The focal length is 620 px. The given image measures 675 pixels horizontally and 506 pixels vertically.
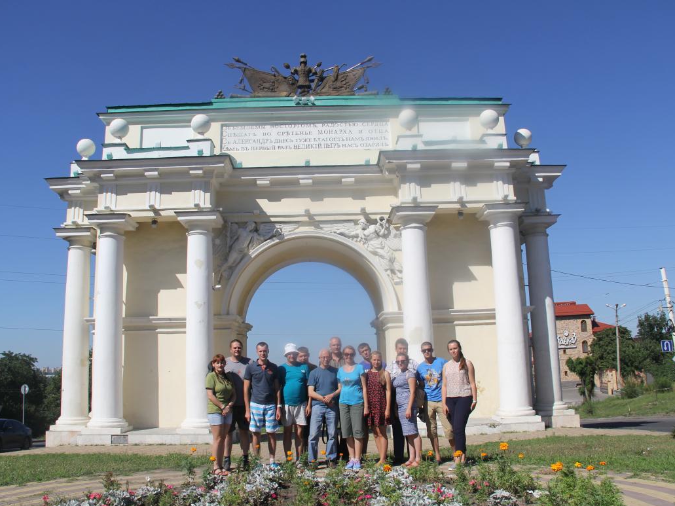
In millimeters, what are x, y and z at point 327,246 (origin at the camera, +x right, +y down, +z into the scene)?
(-279, -177, 16453)

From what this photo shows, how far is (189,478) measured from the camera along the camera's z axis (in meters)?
7.59

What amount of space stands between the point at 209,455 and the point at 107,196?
7.34m

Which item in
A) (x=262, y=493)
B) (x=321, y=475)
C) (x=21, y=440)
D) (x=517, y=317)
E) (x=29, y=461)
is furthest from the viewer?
(x=21, y=440)

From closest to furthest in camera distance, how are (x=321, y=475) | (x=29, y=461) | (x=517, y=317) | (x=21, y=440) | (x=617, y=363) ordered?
(x=321, y=475) → (x=29, y=461) → (x=517, y=317) → (x=21, y=440) → (x=617, y=363)

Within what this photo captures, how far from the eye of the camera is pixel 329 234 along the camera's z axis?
15960mm

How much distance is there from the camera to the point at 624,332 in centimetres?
6351

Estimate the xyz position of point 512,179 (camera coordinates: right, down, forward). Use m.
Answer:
(4.58, -1.94, 16.12)

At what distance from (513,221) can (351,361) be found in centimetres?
823

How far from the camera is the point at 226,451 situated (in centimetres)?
863

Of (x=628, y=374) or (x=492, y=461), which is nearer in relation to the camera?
(x=492, y=461)

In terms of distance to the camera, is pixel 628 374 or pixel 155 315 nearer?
pixel 155 315

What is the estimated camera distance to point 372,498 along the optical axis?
604cm

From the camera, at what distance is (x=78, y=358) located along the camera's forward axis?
16.3 m

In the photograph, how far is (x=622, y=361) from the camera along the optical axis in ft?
181

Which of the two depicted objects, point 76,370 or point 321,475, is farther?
point 76,370

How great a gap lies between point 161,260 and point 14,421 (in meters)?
9.72

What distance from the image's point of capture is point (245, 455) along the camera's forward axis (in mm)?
8196

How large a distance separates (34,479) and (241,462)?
3.29 metres

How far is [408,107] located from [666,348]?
19.3 metres

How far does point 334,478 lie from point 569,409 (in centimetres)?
1134

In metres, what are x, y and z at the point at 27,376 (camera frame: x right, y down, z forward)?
(-28.74, 11.48, 57.24)

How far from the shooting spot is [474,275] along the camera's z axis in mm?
16203
